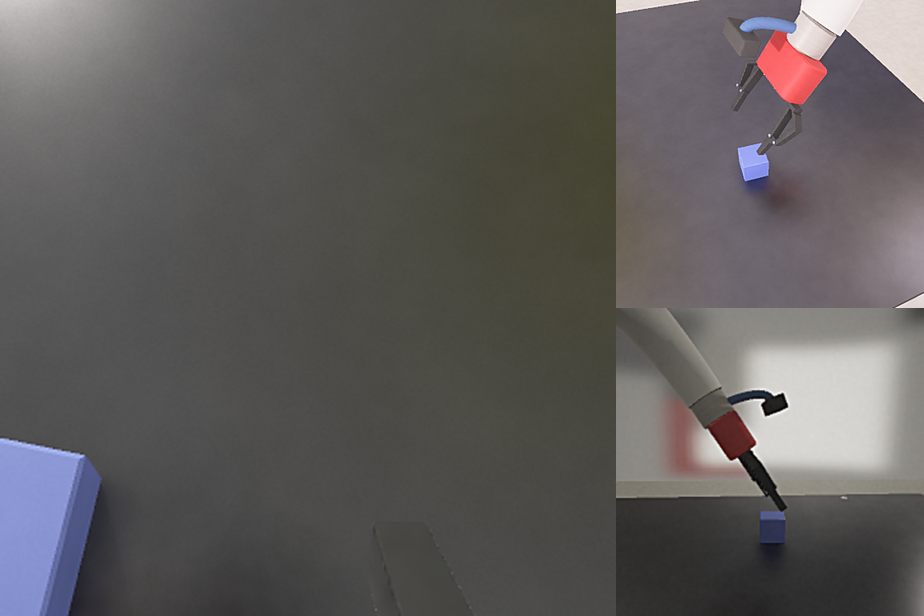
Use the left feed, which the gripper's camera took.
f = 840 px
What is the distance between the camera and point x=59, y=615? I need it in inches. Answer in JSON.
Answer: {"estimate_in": 7.4}
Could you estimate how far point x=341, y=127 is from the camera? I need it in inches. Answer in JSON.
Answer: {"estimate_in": 10.3}
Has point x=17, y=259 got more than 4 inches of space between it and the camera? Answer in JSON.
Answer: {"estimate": true}
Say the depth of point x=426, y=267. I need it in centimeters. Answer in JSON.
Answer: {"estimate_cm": 25.2}
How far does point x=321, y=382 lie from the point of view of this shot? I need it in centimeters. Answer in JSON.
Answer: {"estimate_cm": 23.6}
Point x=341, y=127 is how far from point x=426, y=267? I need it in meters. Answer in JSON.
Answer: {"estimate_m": 0.051}
